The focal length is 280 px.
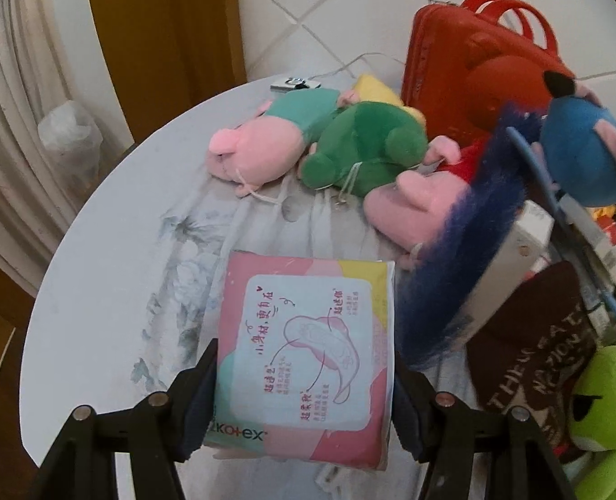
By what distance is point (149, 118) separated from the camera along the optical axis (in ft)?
2.118

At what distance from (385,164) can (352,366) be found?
0.202m

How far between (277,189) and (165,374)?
8.41 inches

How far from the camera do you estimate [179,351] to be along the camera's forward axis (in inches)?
7.52

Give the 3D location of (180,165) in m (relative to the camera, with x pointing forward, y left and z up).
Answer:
(0.335, 0.170, 0.116)

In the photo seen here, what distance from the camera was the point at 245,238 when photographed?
0.849ft

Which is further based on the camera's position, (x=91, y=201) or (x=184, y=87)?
(x=184, y=87)

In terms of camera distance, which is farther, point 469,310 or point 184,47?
point 184,47

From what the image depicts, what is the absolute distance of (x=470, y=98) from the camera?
0.277 metres

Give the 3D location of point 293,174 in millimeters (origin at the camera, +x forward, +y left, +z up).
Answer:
(304, 16, 85)

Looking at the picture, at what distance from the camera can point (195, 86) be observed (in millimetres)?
563

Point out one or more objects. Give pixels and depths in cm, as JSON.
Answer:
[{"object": "pink sanitary-pad pack", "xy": [304, 361], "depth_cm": 8.7}]

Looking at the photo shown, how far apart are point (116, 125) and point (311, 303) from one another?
117.0 centimetres

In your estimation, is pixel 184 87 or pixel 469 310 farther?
pixel 184 87

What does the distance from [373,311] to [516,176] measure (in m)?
0.197

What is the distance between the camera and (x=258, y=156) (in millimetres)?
260

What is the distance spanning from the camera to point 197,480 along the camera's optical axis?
0.436ft

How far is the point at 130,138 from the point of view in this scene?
34.14 inches
